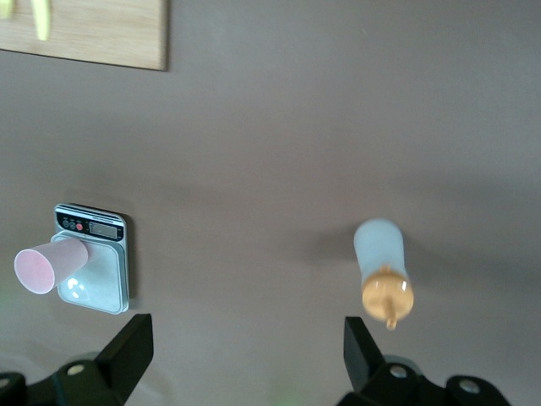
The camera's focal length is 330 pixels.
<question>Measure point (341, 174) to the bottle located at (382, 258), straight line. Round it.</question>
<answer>Straight line: 14 cm.</answer>
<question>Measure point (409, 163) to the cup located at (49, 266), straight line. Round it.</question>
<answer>Straight line: 56 cm.</answer>
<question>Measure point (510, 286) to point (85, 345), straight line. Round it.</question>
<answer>Straight line: 82 cm.</answer>
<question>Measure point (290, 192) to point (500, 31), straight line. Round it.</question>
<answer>Straight line: 33 cm.</answer>
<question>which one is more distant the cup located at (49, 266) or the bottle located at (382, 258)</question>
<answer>Farther: the cup</answer>
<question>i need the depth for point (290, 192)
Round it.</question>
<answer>Around 50 cm.</answer>
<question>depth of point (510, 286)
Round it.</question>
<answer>47 cm, roughly.</answer>
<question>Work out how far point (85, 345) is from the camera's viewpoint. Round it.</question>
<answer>72 cm from the camera.</answer>
